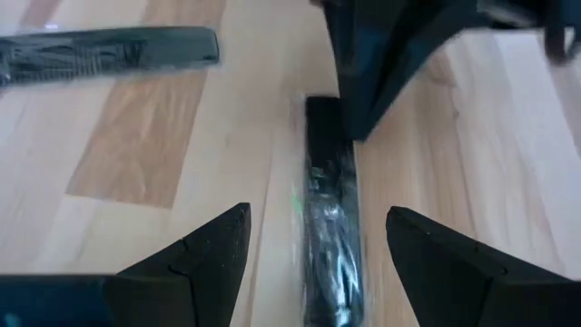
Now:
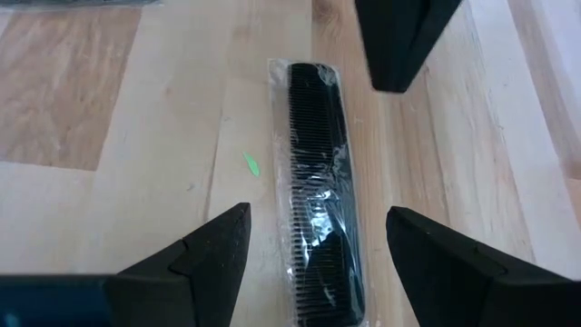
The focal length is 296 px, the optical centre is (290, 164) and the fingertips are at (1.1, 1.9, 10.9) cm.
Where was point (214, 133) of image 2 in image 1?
[264, 178]
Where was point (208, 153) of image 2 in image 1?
[259, 195]
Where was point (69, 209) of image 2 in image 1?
[151, 240]
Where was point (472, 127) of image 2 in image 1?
[502, 168]
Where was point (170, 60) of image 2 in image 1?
[229, 115]
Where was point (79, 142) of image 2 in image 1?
[159, 185]
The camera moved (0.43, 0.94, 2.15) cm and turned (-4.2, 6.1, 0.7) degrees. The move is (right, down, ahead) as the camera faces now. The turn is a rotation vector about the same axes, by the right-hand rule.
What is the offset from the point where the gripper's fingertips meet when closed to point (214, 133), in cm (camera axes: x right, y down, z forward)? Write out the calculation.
Match in image 1: (264, 178)
Lens distortion: small
Corrected for the turn = (264, 178) rotated by (4.2, -6.1, -0.7) degrees = (232, 157)
Parallax in y = 157 - 133 = 24 px
Pixels from centre = 157 - 164 = -7 px
Depth = (focal length × move down - pixels from centre × move ahead) / parallax = (296 × 0.94 - (-7) × 2.15) / 24 = (278.24 - (-15.05)) / 24 = 293.29 / 24 = 12.2 cm
Right of the camera = (x - centre x) × depth / focal length = (214 - 290) × 12.2 / 296 = -3.1 cm
Down from the camera = (y - centre y) × depth / focal length = (133 - 164) × 12.2 / 296 = -1.3 cm
Offset = (right, down, depth) - fingertips = (-3.1, -1.3, 12.2) - (1.1, 1.9, 10.9) = (-4.2, -3.2, 1.3) cm
Between the fingers? no
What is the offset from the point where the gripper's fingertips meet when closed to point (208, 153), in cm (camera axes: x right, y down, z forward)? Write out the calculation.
Match in image 1: (259, 195)
Lens distortion: small
Corrected for the turn = (259, 195) rotated by (4.2, -6.1, -0.7) degrees = (227, 174)
Parallax in y = 174 - 153 = 21 px
Pixels from centre = 174 - 164 = 10 px
Depth = (focal length × move down - pixels from centre × move ahead) / parallax = (296 × 0.94 - 10 × 2.15) / 21 = (278.24 - 21.5) / 21 = 256.74 / 21 = 12.2 cm
Right of the camera = (x - centre x) × depth / focal length = (208 - 290) × 12.2 / 296 = -3.4 cm
Down from the camera = (y - centre y) × depth / focal length = (153 - 164) × 12.2 / 296 = -0.5 cm
Offset = (right, down, depth) - fingertips = (-3.4, -0.5, 12.2) - (1.1, 1.9, 10.9) = (-4.5, -2.4, 1.3) cm
Between the fingers? no
